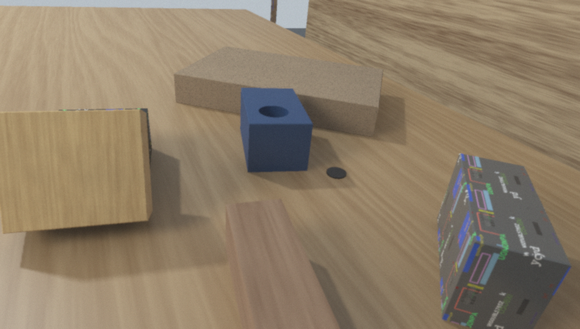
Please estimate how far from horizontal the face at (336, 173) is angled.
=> 1 deg.
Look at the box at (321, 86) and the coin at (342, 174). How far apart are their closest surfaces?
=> 3.4 in.
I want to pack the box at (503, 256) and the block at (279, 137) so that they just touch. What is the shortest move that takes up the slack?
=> 4.7 in.
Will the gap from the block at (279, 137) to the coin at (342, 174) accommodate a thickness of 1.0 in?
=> No.
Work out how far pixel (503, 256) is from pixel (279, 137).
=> 7.7 in.
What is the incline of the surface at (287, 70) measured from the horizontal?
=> 0 deg.
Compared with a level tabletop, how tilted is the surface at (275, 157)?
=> 90 deg.
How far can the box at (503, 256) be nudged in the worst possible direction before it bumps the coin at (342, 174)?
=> 3.4 in.
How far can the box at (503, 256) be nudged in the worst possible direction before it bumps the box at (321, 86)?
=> 5.7 in.
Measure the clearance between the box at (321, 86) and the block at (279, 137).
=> 0.7 in.
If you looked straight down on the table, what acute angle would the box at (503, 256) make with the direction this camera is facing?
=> 15 deg.
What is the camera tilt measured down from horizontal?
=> 30 deg.
